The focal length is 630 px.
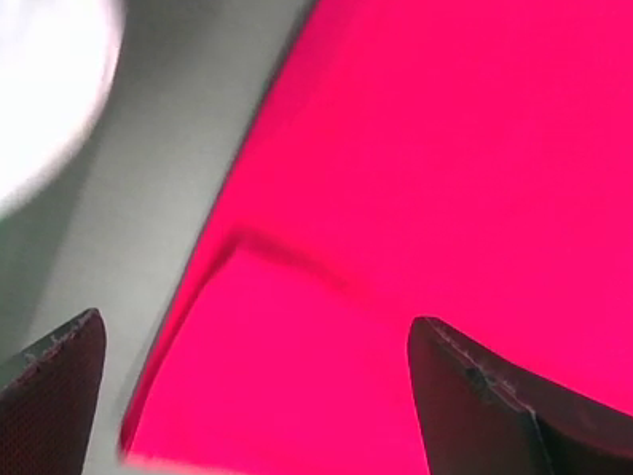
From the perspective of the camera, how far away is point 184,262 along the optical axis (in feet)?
0.83

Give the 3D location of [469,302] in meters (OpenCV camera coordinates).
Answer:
(0.067, 0.029, 0.281)

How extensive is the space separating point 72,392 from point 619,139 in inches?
9.21

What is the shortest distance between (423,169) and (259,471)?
0.16 metres

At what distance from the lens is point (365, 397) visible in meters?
0.29

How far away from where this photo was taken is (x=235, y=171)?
24.1 cm

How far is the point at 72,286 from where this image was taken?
248 millimetres

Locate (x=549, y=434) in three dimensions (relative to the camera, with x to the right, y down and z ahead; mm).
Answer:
(29, 25, 81)

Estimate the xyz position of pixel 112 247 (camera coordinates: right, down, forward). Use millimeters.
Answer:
(-82, 4, 245)

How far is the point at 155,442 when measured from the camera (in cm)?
28.2

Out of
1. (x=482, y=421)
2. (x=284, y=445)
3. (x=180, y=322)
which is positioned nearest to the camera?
(x=482, y=421)

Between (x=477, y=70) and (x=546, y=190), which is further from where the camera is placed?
(x=546, y=190)

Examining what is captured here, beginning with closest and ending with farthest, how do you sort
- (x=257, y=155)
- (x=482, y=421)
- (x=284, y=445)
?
1. (x=482, y=421)
2. (x=257, y=155)
3. (x=284, y=445)

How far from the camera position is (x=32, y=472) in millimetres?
99

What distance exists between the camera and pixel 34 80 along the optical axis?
14.8 centimetres

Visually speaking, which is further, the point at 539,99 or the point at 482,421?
the point at 539,99

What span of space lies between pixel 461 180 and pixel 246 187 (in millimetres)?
87

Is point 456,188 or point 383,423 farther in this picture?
point 383,423

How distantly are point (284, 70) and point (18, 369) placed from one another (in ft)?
0.51

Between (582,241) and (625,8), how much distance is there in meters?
0.10

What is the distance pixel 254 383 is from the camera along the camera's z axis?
0.911 feet

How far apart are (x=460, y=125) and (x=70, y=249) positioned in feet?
0.53

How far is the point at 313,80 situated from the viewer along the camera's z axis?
0.23 m
